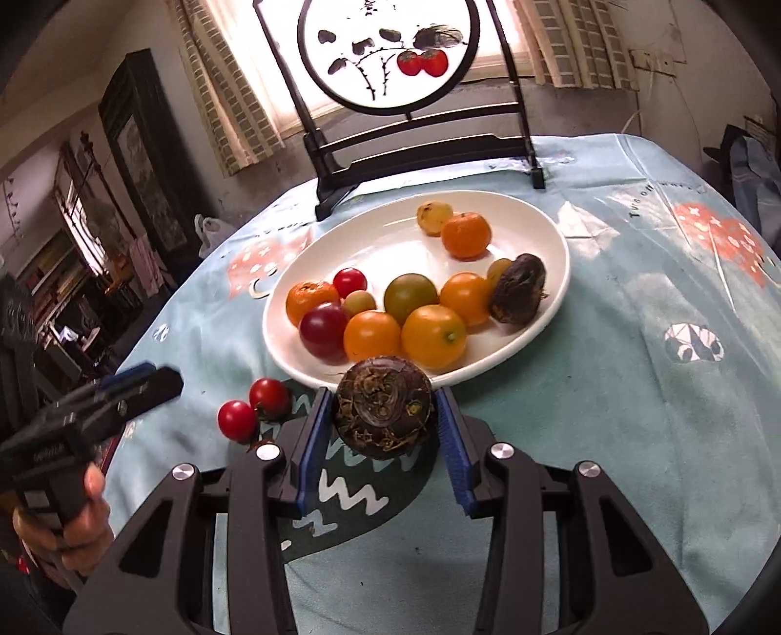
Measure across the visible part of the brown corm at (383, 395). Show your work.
Actual size ≈ 4.1 cm
Edges: (383, 356), (383, 458)
Apparent size = 458 − 356 = 102 px
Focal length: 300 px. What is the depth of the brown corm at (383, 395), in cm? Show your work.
Distance from the camera = focal length × actual size / apparent size = 300 × 4.1 / 102 = 12.1 cm
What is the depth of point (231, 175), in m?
1.067
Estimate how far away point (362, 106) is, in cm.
39.7
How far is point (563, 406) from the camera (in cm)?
14.0
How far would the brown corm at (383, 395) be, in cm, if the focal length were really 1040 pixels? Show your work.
Distance from the camera = focal length × actual size / apparent size = 1040 × 4.1 / 102 = 41.8 cm
